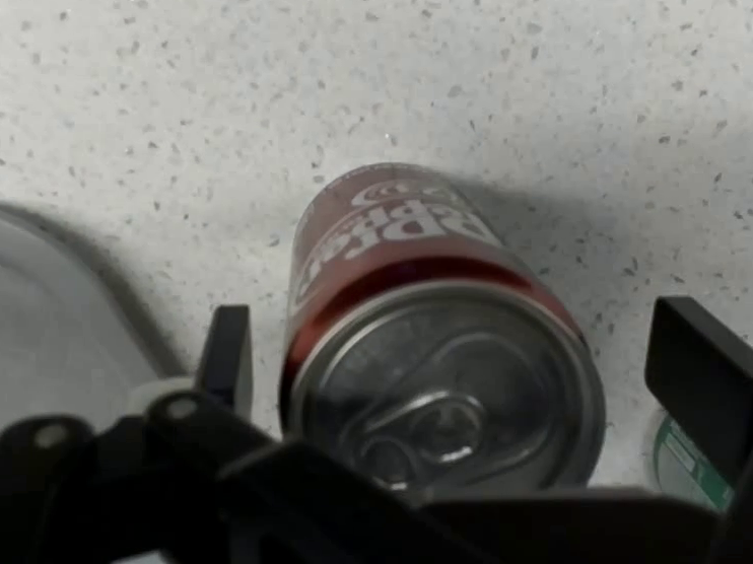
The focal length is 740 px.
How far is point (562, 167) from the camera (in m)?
0.218
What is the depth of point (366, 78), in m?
0.211
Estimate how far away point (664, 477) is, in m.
0.234
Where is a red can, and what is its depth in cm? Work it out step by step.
Position in the image: (441, 389)
Opposite edges: (288, 321), (586, 349)
Size in pixels = √((586 − 288)² + (349 − 321)²) = 299 px
Physical size ≈ 5.3 cm
Depth = focal length × physical size ÷ size in pixels = 740 × 5.3 ÷ 299 = 13.1 cm
